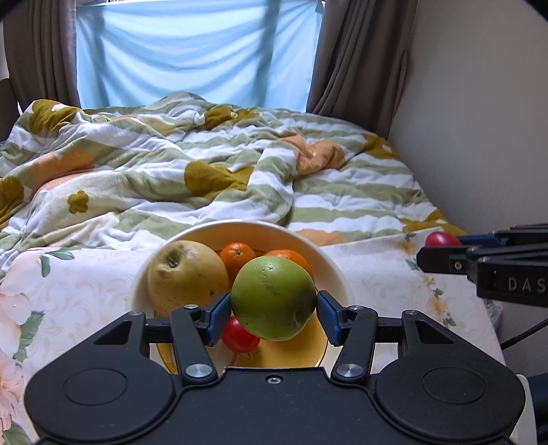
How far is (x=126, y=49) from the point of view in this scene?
34.14 inches

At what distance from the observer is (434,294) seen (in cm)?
27.0

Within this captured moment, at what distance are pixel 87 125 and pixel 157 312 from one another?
747mm

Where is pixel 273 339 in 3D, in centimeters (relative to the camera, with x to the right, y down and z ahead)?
(-0.1, 5.4, 13.0)

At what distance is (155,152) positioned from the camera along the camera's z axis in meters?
0.653

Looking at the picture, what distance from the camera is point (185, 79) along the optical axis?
107.5 cm

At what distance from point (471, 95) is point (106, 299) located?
1.101 metres

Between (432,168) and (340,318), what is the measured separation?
1041 mm

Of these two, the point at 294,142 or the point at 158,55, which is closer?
the point at 294,142

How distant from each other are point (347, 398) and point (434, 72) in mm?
1195

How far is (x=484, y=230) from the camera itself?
24.85 inches

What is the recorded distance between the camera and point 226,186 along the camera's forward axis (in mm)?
593

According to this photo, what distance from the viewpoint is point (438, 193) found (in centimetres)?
85.8

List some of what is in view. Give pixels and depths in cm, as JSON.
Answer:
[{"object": "small red tomato", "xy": [238, 337], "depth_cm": 18.7}, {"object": "red fruit", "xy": [440, 239], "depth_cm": 14.2}, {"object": "cream bowl", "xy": [334, 270], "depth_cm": 23.4}, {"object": "large yellow-brown pear", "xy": [187, 276], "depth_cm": 17.8}]

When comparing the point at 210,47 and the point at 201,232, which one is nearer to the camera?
the point at 201,232

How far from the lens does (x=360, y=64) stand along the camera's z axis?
3.206 feet

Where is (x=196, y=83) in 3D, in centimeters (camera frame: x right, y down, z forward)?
(-40.3, -80.8, 109.9)

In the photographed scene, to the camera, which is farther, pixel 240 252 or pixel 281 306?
pixel 240 252
